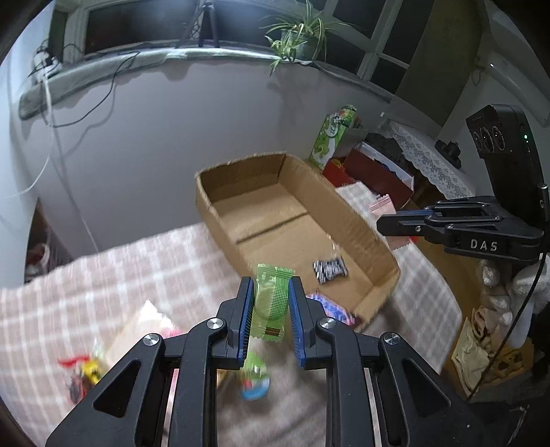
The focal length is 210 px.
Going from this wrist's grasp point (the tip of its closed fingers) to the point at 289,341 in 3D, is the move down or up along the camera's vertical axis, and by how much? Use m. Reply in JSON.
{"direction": "down", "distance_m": 0.090}

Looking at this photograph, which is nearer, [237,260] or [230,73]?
[237,260]

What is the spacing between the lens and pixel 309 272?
0.893 feet

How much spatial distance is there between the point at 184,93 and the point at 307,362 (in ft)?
2.01

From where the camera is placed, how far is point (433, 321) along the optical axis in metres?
0.26

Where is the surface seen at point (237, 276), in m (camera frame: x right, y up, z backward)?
(-0.041, -0.058, -0.250)

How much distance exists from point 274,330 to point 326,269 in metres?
0.17

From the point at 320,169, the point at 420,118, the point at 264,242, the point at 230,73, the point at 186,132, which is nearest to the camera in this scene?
the point at 264,242

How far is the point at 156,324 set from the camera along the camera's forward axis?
0.16 metres

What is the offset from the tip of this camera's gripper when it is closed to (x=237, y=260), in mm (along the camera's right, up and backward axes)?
(-36, 1, -91)

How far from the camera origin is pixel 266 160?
0.32 m

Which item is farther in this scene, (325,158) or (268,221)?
(325,158)

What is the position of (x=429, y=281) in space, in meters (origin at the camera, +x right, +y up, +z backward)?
(0.309, -0.103, -0.318)

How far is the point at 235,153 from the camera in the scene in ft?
2.33

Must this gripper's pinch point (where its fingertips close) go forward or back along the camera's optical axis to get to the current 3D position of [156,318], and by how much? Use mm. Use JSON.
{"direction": "forward", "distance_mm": 35}

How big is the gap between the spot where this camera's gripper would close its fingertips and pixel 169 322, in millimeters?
115

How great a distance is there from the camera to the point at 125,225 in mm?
642

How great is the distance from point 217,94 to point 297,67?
284 mm

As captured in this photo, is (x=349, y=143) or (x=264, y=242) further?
(x=349, y=143)

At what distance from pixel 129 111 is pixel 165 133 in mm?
137

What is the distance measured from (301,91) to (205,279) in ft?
2.31

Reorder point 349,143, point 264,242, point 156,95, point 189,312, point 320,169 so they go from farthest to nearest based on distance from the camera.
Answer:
point 320,169
point 349,143
point 156,95
point 264,242
point 189,312

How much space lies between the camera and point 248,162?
30.3 centimetres

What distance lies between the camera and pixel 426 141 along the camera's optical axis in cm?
100.7

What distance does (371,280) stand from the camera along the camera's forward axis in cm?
28.2

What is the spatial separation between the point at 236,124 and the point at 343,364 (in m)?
0.69

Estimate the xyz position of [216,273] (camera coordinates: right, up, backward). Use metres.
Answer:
(-0.066, -0.055, -0.245)
